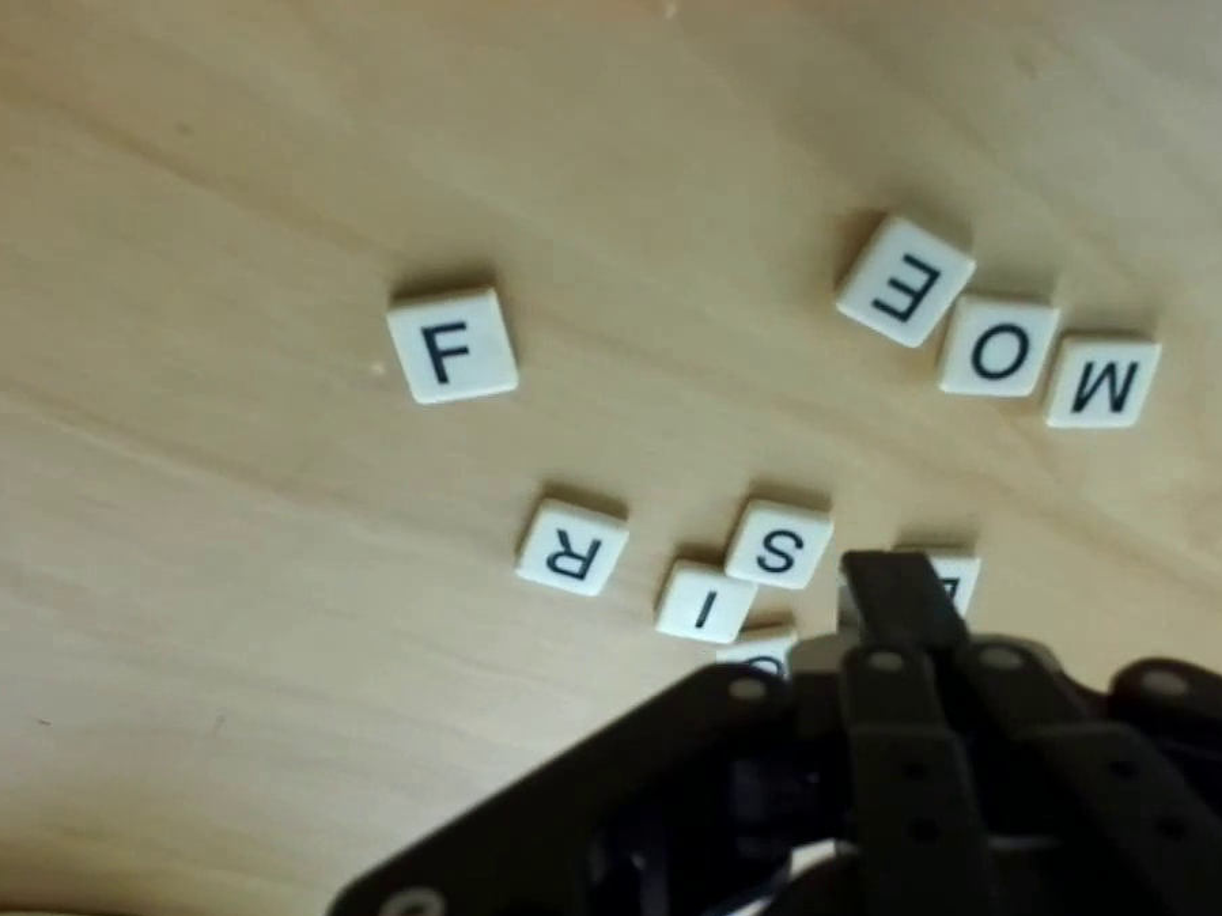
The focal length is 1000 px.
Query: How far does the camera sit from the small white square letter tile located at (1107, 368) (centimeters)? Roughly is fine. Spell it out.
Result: Nineteen centimetres.
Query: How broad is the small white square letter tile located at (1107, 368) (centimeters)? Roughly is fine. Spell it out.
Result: Two centimetres.
